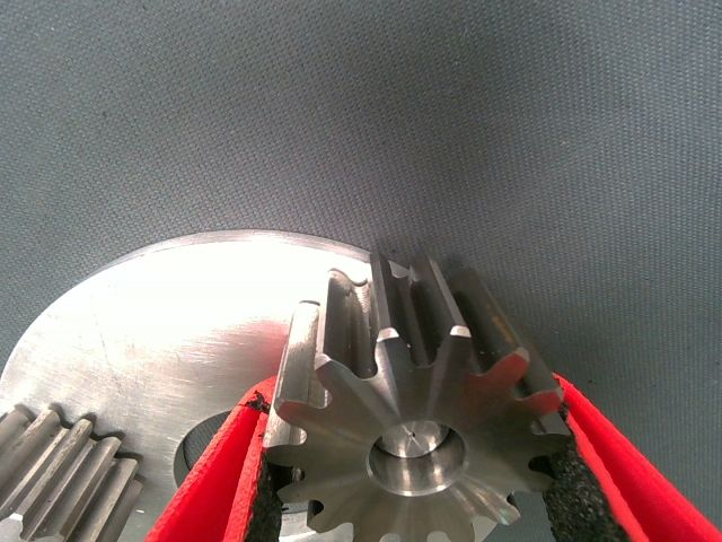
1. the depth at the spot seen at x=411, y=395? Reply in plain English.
Depth: 6.6 cm.
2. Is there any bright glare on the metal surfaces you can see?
Yes, on the round plate
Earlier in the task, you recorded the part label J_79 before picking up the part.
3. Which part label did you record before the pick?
J_79
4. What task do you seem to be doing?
Assembling gears on a plate
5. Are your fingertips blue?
No, the visible fingers are red and black.
